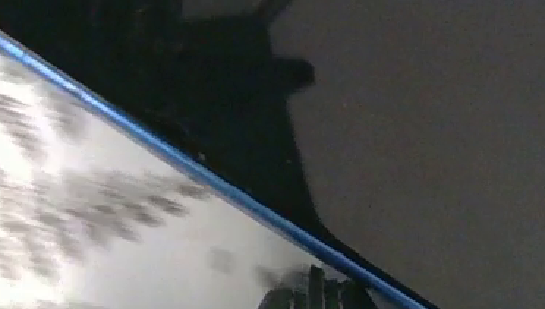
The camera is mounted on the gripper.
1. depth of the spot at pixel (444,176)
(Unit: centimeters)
~9.6 centimeters
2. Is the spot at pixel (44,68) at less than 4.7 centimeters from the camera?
no
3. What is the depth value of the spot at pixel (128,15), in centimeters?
~8.4 centimeters
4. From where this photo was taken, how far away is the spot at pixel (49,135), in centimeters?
~9.0 centimeters
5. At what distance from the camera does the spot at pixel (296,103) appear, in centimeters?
~9.0 centimeters
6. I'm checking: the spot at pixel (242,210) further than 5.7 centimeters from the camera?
yes
